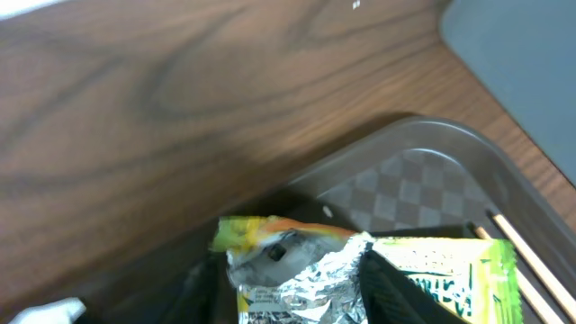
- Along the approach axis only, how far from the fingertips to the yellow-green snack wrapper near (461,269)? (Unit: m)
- Approx. 0.007 metres
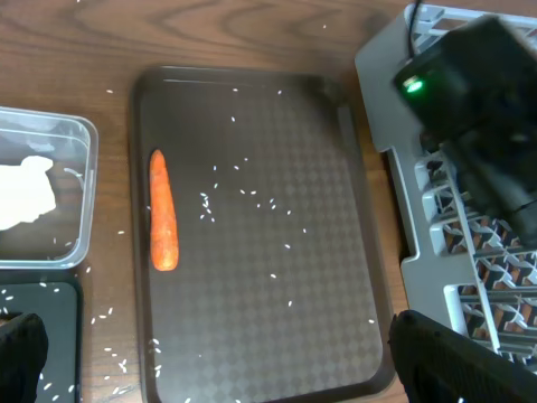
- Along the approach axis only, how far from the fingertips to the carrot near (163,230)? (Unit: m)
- Approx. 0.256 metres
